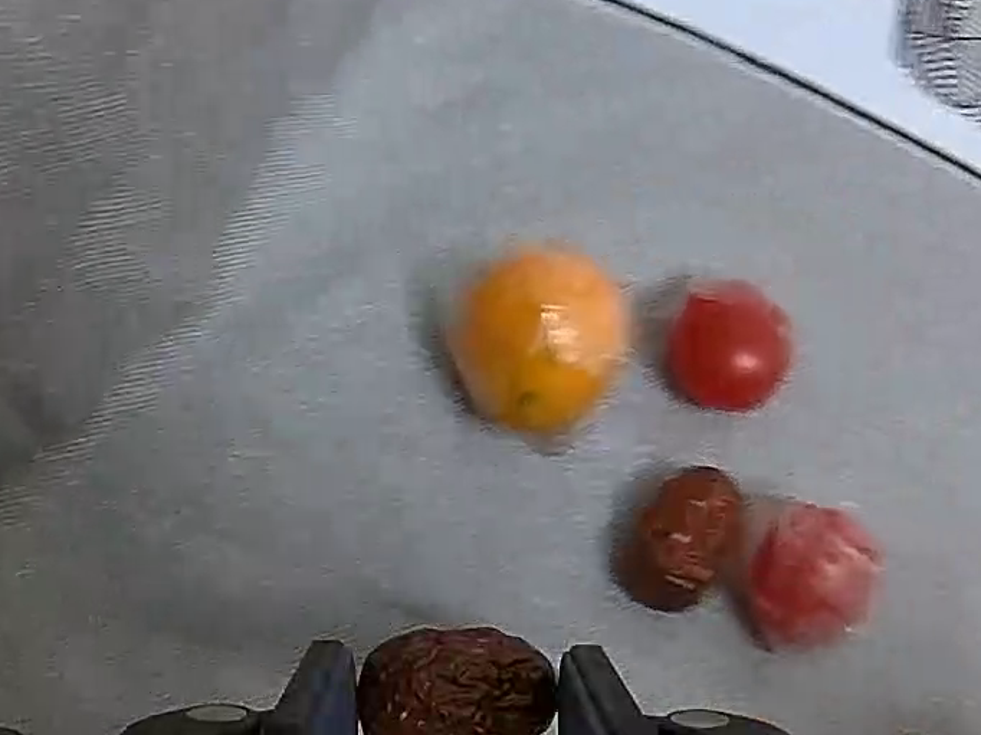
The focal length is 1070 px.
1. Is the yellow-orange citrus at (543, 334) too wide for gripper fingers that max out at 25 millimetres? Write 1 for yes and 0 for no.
1
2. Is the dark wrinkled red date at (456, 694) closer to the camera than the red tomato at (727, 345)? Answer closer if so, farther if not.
closer
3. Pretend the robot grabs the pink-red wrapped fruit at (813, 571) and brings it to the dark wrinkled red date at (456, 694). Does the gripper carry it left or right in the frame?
left
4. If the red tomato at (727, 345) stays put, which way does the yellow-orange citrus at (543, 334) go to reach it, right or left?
right
